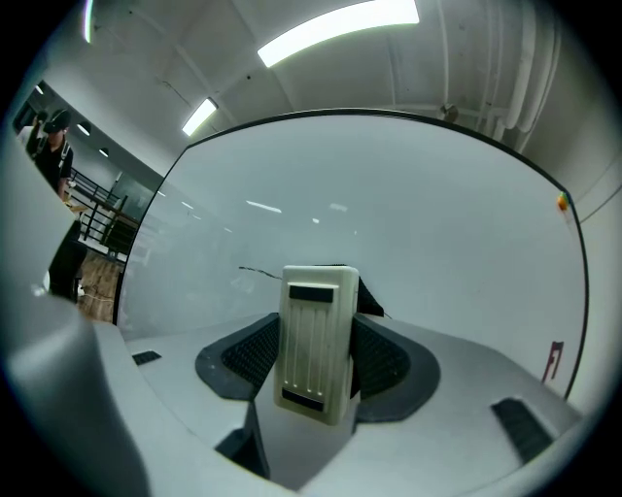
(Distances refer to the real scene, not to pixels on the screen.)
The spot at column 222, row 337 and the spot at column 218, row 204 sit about 22.2cm from each other.
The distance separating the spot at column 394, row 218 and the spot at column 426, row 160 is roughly 10.3cm.
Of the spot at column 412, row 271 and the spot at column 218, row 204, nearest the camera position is the spot at column 412, row 271.
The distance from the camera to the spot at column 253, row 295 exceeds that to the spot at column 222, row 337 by 8.6cm.
